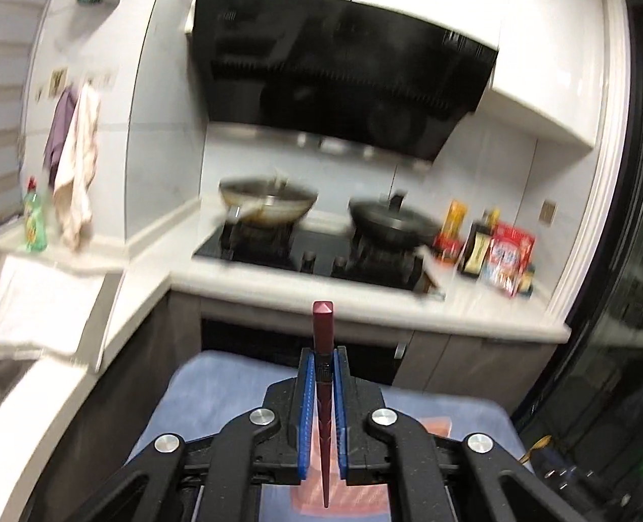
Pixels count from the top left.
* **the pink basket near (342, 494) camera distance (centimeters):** 30
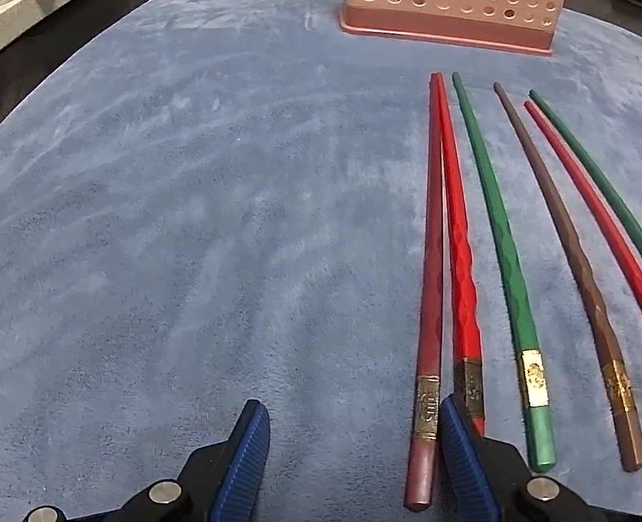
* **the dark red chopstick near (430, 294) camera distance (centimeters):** 15
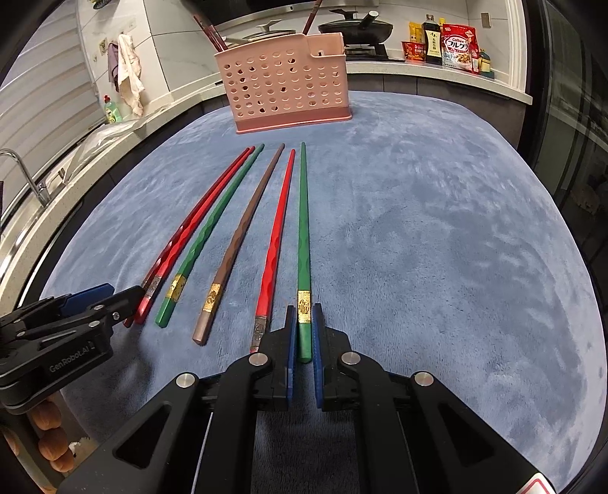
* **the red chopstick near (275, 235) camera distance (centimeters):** 16
